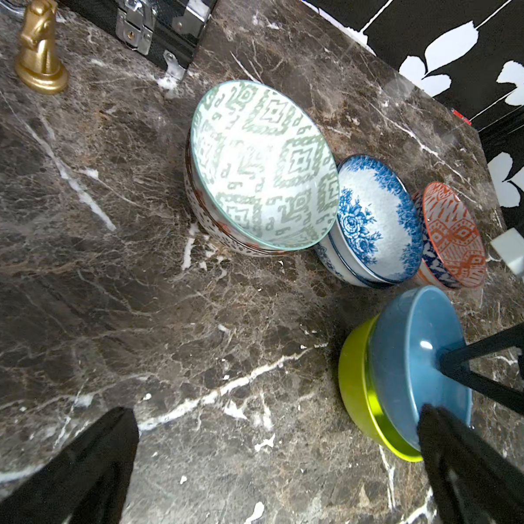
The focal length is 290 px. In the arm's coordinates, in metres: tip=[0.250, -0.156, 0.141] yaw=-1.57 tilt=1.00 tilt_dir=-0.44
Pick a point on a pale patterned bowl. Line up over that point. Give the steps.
Pale patterned bowl: at (263, 159)
Spot straight below the gripper: (170, 403)
Gap right in the image ≈ 0.042 m
Gap up in the image ≈ 0.174 m
Image right, in the arm's axes = (cos(yaw), sin(yaw)) = (cos(-1.57), sin(-1.57)) = (0.001, -1.000)
Image up, in the arm's axes = (-sin(yaw), cos(yaw)) = (1.000, 0.001)
Move = gap right × image right + gap up × image up = 0.042 × (0.001, -1.000) + 0.174 × (1.000, 0.001) = (0.174, -0.042) m
Goal = tip + move = (0.250, -0.156) + (0.174, -0.042) = (0.424, -0.198) m
Length of the move = √(0.174² + (-0.042)²) = 0.179 m
Lined up before moving (within 0.02 m)? 0.179 ≥ 0.02, so no
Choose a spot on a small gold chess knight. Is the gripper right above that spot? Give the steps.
Small gold chess knight: at (41, 71)
Spot straight below the gripper: (170, 403)
Gap right in the image ≈ -0.113 m
Gap up in the image ≈ 0.187 m
Image right, in the arm's axes = (cos(yaw), sin(yaw)) = (cos(-1.57), sin(-1.57)) = (0.001, -1.000)
Image up, in the arm's axes = (-sin(yaw), cos(yaw)) = (1.000, 0.001)
Move = gap right × image right + gap up × image up = -0.113 × (0.001, -1.000) + 0.187 × (1.000, 0.001) = (0.187, 0.113) m
Goal = tip + move = (0.250, -0.156) + (0.187, 0.113) = (0.437, -0.043) m
Length of the move = √(0.187² + 0.113²) = 0.218 m
Lined up (within 0.02 m)? 0.218 ≥ 0.02, so no
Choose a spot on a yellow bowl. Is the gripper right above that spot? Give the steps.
Yellow bowl: at (359, 395)
Spot straight below the gripper: (170, 403)
Gap right in the image ≈ 0.132 m
Gap up in the image ≈ 0.002 m
Image right, in the arm's axes = (cos(yaw), sin(yaw)) = (cos(-1.57), sin(-1.57)) = (0.001, -1.000)
Image up, in the arm's axes = (-sin(yaw), cos(yaw)) = (1.000, 0.001)
Move = gap right × image right + gap up × image up = 0.132 × (0.001, -1.000) + 0.002 × (1.000, 0.001) = (0.002, -0.132) m
Goal = tip + move = (0.250, -0.156) + (0.002, -0.132) = (0.252, -0.288) m
Length of the move = √(0.002² + (-0.132)²) = 0.132 m
Lined up (within 0.02 m)? 0.132 ≥ 0.02, so no
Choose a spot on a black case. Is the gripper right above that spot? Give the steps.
Black case: at (160, 28)
Spot straight below the gripper: (170, 403)
Gap right in the image ≈ -0.052 m
Gap up in the image ≈ 0.251 m
Image right, in the arm's axes = (cos(yaw), sin(yaw)) = (cos(-1.57), sin(-1.57)) = (0.001, -1.000)
Image up, in the arm's axes = (-sin(yaw), cos(yaw)) = (1.000, 0.001)
Move = gap right × image right + gap up × image up = -0.052 × (0.001, -1.000) + 0.251 × (1.000, 0.001) = (0.251, 0.052) m
Goal = tip + move = (0.250, -0.156) + (0.251, 0.052) = (0.501, -0.104) m
Length of the move = √(0.251² + 0.052²) = 0.256 m
Lined up (within 0.02 m)? 0.256 ≥ 0.02, so no
